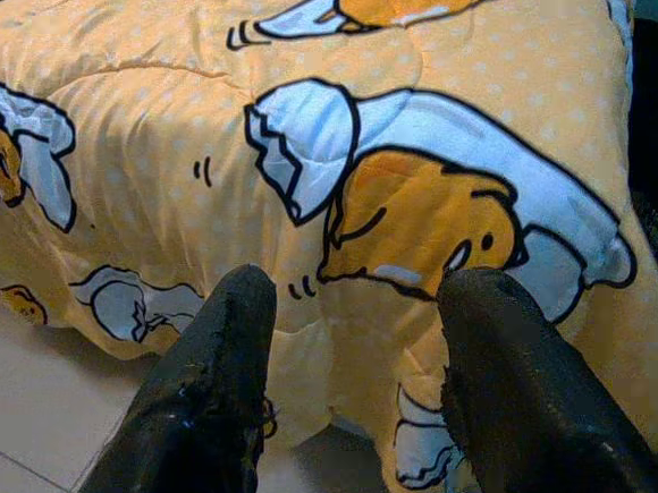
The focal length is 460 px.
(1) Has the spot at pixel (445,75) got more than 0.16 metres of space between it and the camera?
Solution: Yep
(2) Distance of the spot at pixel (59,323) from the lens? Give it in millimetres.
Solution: That's 731 millimetres.
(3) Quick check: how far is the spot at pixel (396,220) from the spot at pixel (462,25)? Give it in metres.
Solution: Somewhere around 0.183 metres.
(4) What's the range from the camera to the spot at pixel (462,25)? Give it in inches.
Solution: Looks like 15.4 inches.
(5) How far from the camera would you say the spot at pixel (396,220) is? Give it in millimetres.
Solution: It's about 346 millimetres away.
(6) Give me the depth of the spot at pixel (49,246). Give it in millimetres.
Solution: About 560 millimetres.
